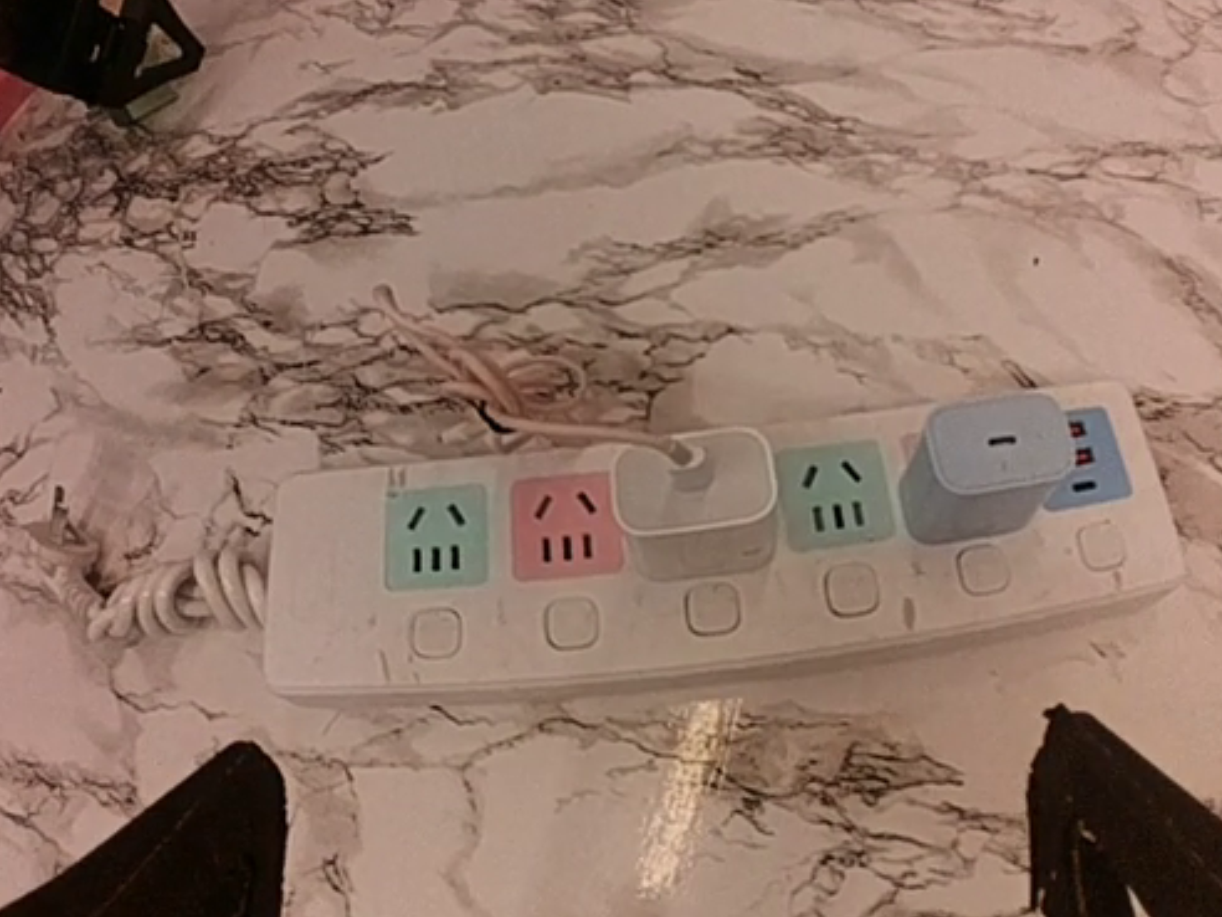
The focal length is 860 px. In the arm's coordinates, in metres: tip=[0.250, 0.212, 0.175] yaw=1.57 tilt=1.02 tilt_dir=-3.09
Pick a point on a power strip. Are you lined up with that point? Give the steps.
Power strip: pixel (473, 580)
Going straight down, the gripper lands at: (696, 827)
Gap right in the picture ≈ -0.065 m
Gap up in the picture ≈ 0.074 m
Picture right, in the arm's axes = (cos(yaw), sin(yaw)) = (cos(1.57), sin(1.57)) = (0.001, 1.000)
Picture up, in the arm's axes = (-sin(yaw), cos(yaw)) = (-1.000, 0.001)
Move = gap right · picture right + gap up · picture up = -0.065 · (0.001, 1.000) + 0.074 · (-1.000, 0.001) = (-0.074, -0.065) m
Target = tip + move = (0.250, 0.212) + (-0.074, -0.065) = (0.176, 0.147) m
Length of the move = √((-0.074)² + (-0.065)²) = 0.098 m
Lined up (within 0.02 m)? 0.098 ≥ 0.02, so no
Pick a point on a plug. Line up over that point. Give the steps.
Plug: pixel (699, 518)
Going straight down, the gripper lands at: (696, 827)
Gap right in the picture ≈ 0.006 m
Gap up in the picture ≈ 0.075 m
Picture right, in the arm's axes = (cos(yaw), sin(yaw)) = (cos(1.57), sin(1.57)) = (0.001, 1.000)
Picture up, in the arm's axes = (-sin(yaw), cos(yaw)) = (-1.000, 0.001)
Move = gap right · picture right + gap up · picture up = 0.006 · (0.001, 1.000) + 0.075 · (-1.000, 0.001) = (-0.075, 0.006) m
Target = tip + move = (0.250, 0.212) + (-0.075, 0.006) = (0.175, 0.218) m
Length of the move = √((-0.075)² + 0.006²) = 0.075 m
Lined up to begin with (within 0.02 m)? 0.075 ≥ 0.02, so no
